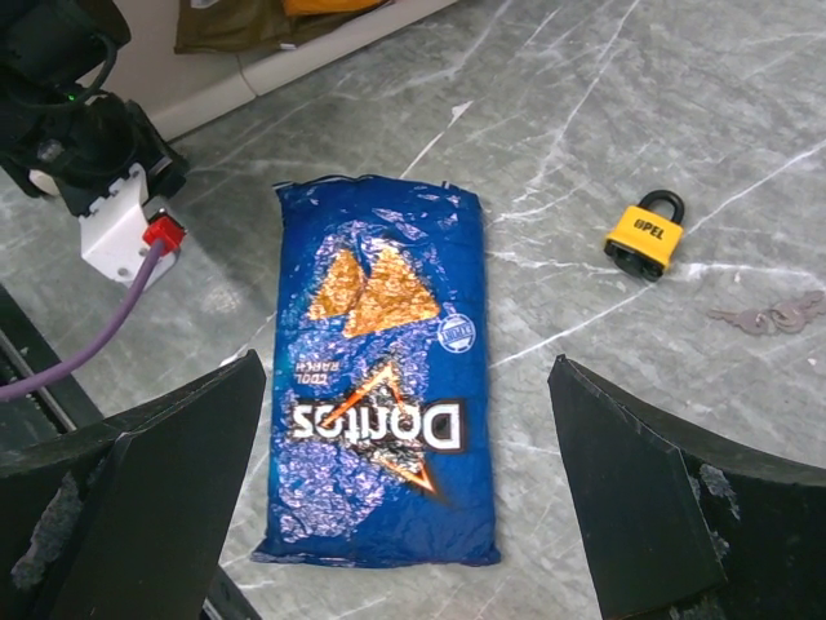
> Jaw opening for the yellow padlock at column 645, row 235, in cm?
That'd be about 4.5 cm.
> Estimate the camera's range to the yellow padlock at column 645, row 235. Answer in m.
I'd estimate 0.371 m.
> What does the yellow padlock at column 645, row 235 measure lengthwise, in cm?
That's around 7.2 cm.
